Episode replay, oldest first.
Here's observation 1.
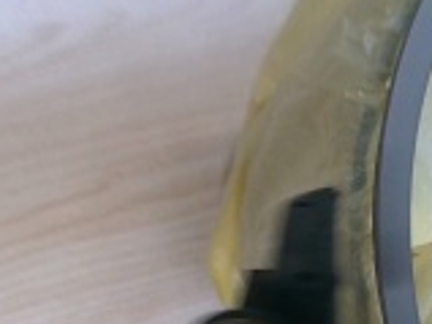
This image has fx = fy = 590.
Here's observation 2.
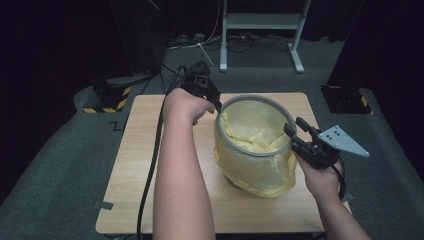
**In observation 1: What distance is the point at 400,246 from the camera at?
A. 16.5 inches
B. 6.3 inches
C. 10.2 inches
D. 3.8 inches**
D

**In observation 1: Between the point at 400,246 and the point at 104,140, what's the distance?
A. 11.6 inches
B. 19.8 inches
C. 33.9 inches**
A

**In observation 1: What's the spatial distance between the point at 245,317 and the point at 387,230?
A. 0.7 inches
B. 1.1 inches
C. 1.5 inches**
C

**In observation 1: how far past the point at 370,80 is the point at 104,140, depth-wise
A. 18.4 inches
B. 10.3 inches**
B

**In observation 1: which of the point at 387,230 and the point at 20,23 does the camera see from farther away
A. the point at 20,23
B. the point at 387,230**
A

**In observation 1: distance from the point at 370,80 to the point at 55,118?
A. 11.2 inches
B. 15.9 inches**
A

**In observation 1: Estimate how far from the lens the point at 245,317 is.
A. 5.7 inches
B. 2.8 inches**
B

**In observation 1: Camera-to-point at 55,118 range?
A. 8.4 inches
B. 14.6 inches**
B

